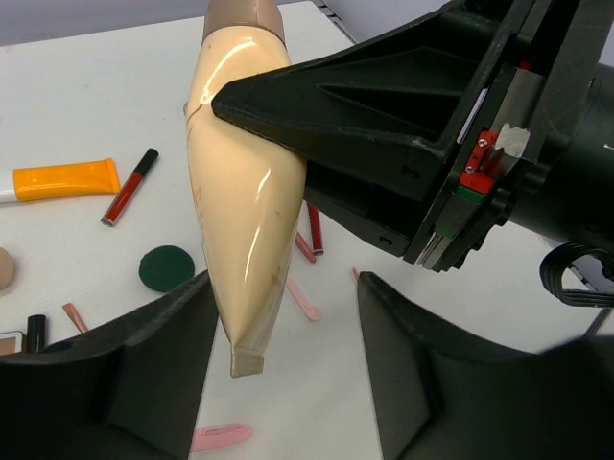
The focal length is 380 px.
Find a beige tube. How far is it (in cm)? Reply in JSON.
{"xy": [251, 182], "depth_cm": 11.2}
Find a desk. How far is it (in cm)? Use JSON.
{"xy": [97, 105], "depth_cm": 44.3}
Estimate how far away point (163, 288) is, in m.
0.355
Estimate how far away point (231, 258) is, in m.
0.103
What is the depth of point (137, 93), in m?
0.470
